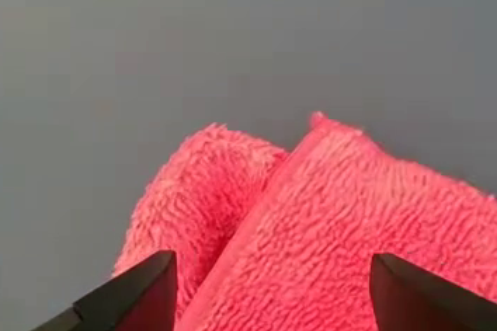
How far ahead along the tool axis is the towel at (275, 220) from the TCP?
=> The towel: 32 mm.
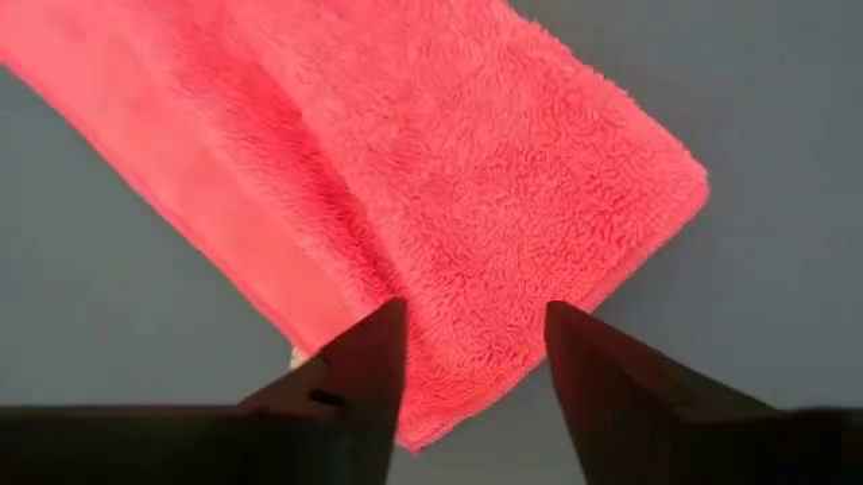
How far ahead along the tool axis is the towel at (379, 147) from the TCP?
=> The towel: 57 mm.
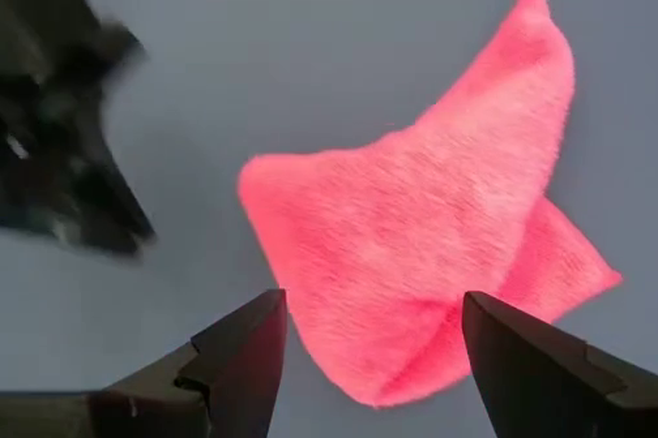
How far ahead along the tool axis is the fleecy pink fabric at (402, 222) from the TCP?
=> The fleecy pink fabric: 126 mm.
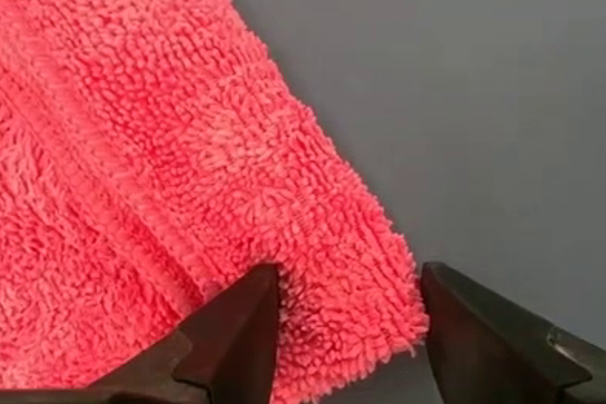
How far ahead along the tool axis is the bright pink terry towel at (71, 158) from the TCP?
=> The bright pink terry towel: 22 mm.
